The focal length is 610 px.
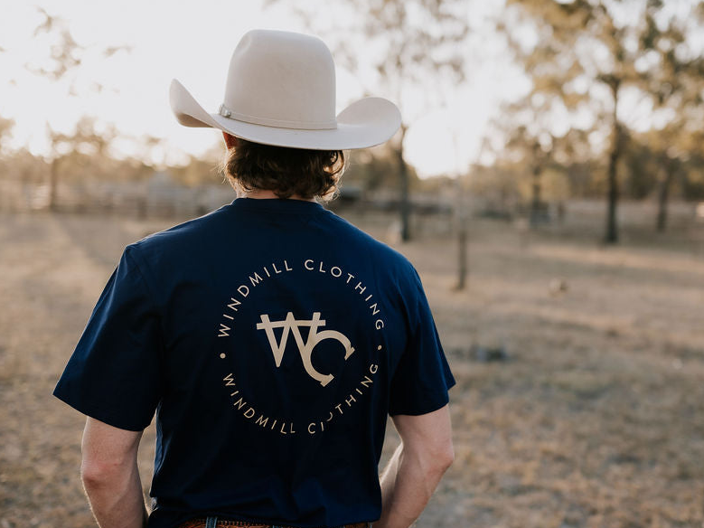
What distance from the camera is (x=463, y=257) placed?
13.2 m

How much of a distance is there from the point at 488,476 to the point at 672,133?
31.3 m

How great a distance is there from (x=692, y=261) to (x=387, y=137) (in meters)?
22.7

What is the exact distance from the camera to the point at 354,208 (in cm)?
4648

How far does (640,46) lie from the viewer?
922 inches

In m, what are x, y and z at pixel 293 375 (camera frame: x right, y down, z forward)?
(-0.13, 0.26, 1.40)

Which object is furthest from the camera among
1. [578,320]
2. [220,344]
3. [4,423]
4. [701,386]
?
[578,320]

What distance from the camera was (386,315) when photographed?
4.90 ft

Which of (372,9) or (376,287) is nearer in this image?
(376,287)

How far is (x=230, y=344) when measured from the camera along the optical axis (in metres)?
1.33

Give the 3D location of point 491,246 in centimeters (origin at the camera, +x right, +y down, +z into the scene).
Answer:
(599, -76, 2615)

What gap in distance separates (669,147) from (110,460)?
37945 mm

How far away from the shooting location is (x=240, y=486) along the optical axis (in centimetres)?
139

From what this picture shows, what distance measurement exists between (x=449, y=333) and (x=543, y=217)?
112ft

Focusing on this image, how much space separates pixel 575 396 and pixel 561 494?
227 centimetres

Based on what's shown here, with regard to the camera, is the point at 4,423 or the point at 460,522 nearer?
the point at 460,522

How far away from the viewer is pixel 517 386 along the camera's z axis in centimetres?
687

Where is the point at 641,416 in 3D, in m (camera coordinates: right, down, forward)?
(2.87, 1.51, 6.05)

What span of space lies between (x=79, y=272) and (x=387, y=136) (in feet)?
46.2

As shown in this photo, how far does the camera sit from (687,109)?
28.9 metres

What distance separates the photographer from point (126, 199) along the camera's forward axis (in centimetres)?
3713

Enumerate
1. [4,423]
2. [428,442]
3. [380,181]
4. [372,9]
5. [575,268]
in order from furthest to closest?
1. [380,181]
2. [372,9]
3. [575,268]
4. [4,423]
5. [428,442]
